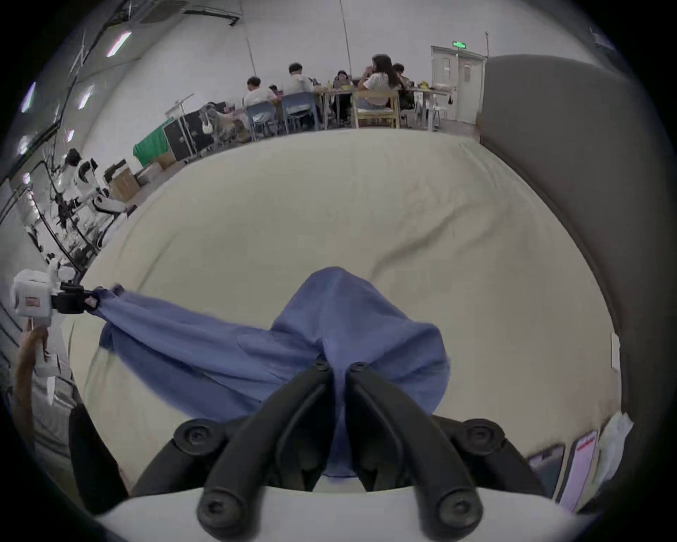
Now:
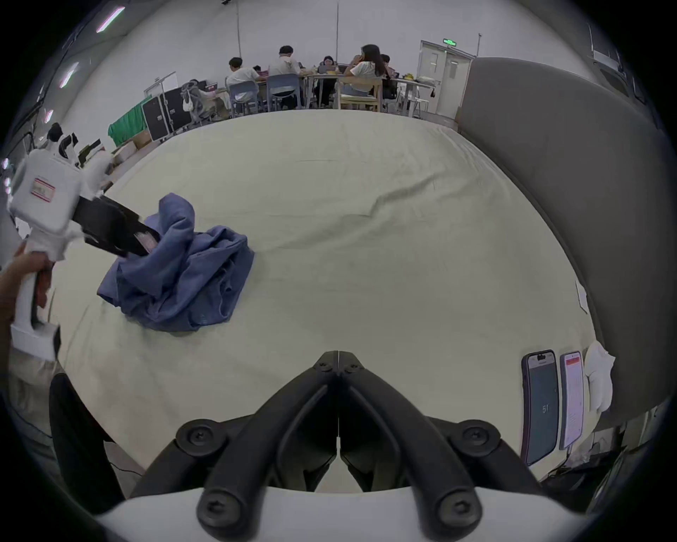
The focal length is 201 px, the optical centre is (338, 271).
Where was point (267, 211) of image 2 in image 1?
[257, 279]
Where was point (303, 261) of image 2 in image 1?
hidden
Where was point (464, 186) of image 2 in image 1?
[492, 222]
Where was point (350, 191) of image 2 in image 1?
[351, 248]
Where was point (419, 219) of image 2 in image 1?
[432, 286]
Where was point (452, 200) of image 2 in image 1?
[477, 249]
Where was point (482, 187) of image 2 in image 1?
[513, 219]
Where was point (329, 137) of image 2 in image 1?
[337, 167]
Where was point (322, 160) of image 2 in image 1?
[325, 202]
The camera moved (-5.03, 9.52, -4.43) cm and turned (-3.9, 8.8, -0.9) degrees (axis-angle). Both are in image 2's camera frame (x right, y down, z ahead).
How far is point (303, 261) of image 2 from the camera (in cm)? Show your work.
Same point in image 1: hidden, so can't triangulate
Depth ≈ 26.2 cm
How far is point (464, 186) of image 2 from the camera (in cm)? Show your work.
Same point in image 1: (492, 222)
Lens distortion: too large to triangulate
Depth ≈ 41.7 cm
